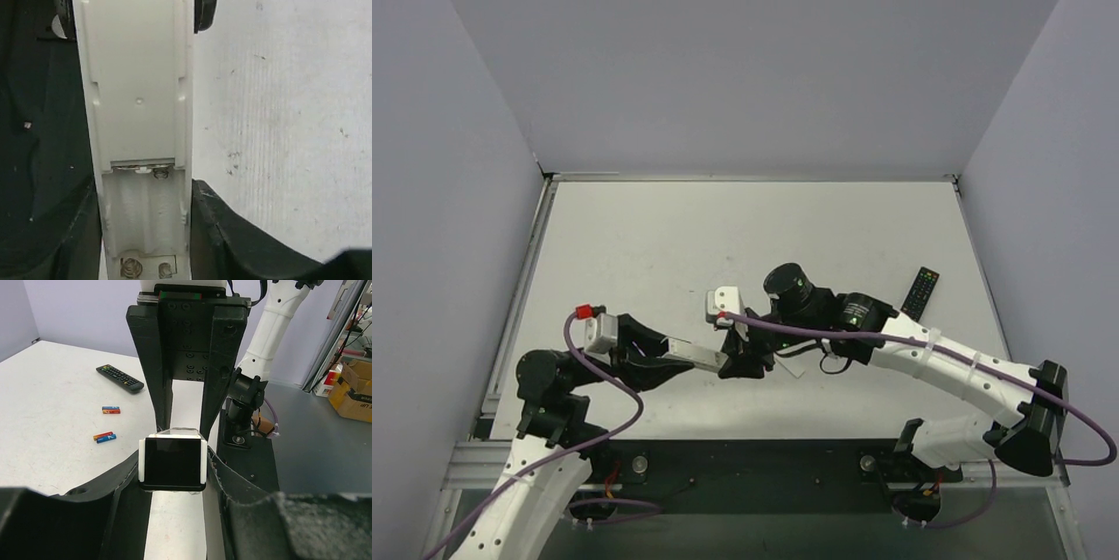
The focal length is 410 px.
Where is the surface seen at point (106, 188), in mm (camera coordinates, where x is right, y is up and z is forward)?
(-25, -15, 126)

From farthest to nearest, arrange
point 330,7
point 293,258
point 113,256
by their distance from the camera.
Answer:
point 330,7 > point 113,256 > point 293,258

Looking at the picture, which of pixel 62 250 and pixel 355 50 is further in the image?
pixel 355 50

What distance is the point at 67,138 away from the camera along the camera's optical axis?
383 mm

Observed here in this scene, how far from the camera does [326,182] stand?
0.374m

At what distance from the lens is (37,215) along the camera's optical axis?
0.370 m

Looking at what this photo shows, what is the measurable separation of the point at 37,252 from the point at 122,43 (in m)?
0.056

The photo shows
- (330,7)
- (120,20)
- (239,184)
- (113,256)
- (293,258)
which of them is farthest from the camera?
(330,7)

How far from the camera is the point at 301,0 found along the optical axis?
40.3 centimetres

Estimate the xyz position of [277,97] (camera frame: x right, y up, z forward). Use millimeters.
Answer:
(85, 40, 388)

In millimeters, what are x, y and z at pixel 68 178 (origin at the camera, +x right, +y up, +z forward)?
(-110, -37, 377)

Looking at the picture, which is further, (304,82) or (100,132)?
(304,82)

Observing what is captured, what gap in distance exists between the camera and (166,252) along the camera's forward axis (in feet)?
0.460

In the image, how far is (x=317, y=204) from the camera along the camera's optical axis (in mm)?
371

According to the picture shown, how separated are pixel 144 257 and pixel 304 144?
27.2 centimetres

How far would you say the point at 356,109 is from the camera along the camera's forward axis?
0.384 m

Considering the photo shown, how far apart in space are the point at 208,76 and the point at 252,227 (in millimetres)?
304

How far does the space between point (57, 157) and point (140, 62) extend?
29.5 centimetres

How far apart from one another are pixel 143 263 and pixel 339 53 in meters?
0.323

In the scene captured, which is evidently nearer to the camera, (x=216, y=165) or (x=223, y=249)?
(x=223, y=249)

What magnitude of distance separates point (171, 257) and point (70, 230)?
2.24 inches

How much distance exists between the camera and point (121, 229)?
0.441ft

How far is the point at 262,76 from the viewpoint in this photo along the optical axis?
0.391 meters
